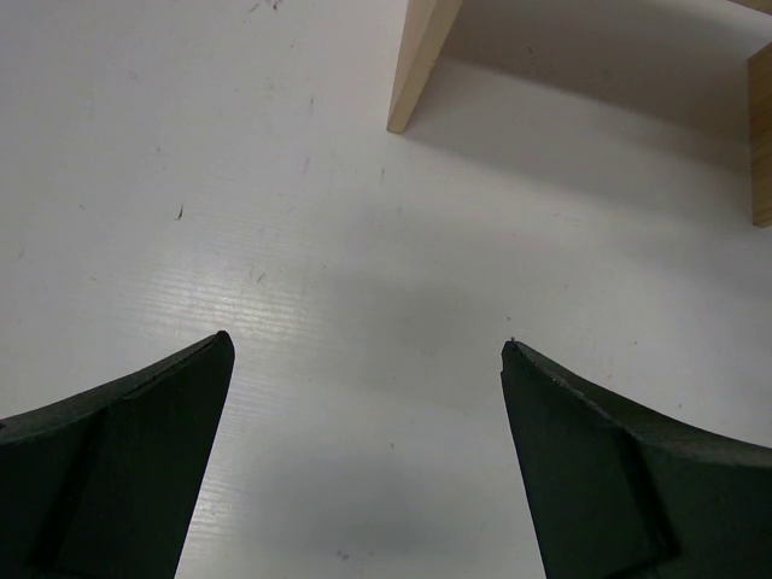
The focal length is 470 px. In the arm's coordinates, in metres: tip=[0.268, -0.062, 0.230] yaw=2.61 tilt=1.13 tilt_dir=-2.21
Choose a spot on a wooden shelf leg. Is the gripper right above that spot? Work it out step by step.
Wooden shelf leg: pixel (430, 18)
Spot straight below the gripper: (311, 382)
Gap right in the image ≈ 0.049 m
Gap up in the image ≈ 0.212 m
Image right, in the arm's axes = (cos(yaw), sin(yaw)) = (cos(2.61), sin(2.61)) = (-0.862, 0.507)
Image up, in the arm's axes = (-sin(yaw), cos(yaw)) = (-0.507, -0.862)
Move = gap right × image right + gap up × image up = 0.049 × (-0.862, 0.507) + 0.212 × (-0.507, -0.862) = (-0.150, -0.158) m
Goal = tip + move = (0.268, -0.062) + (-0.150, -0.158) = (0.118, -0.220) m
Distance to move = √((-0.150)² + (-0.158)²) = 0.218 m
Lined up (within 0.02 m)? 0.218 ≥ 0.02, so no
